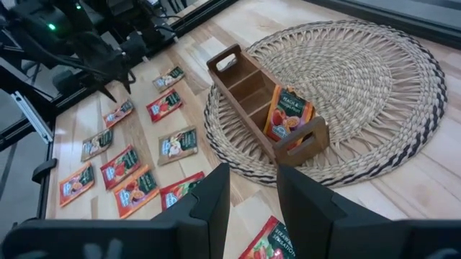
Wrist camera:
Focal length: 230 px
end effector advance needed to reach the orange tea sachet at pixel column 292, row 111 ... 7.8 in
fingertip plane to the red strawberry sachet at pixel column 168, row 103 ... 15.9 in
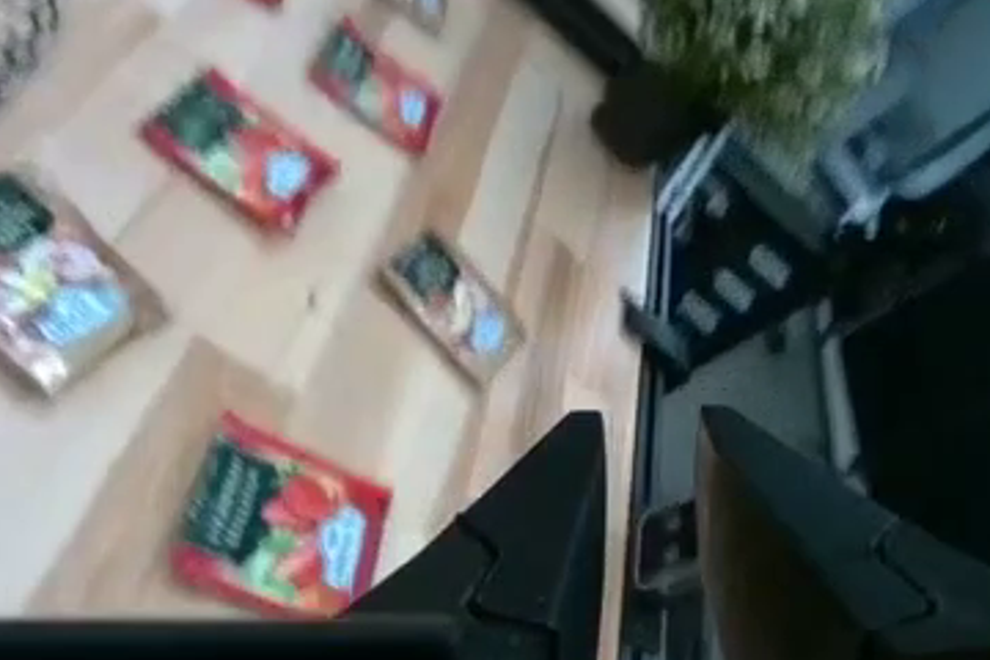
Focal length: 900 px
end effector advance needed to reach the red strawberry sachet at pixel column 284, row 521 ... 7.0 in
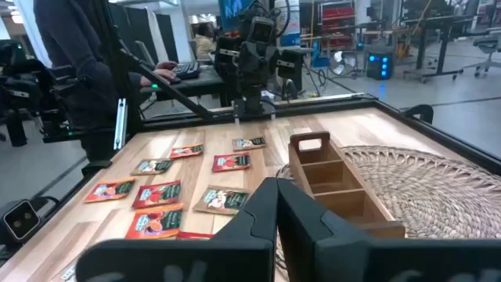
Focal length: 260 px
end effector advance needed to reach the wooden tray at pixel column 329, row 179 ... 9.5 in
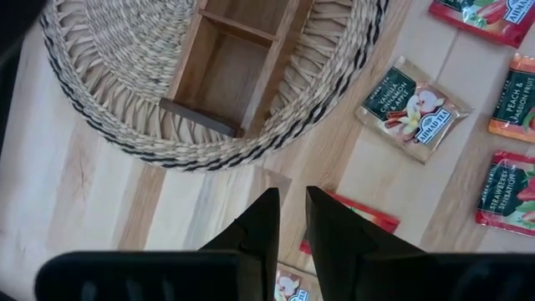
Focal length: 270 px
end effector advance needed to reach the red strawberry sachet at pixel column 506, row 207 ... 4.1 in
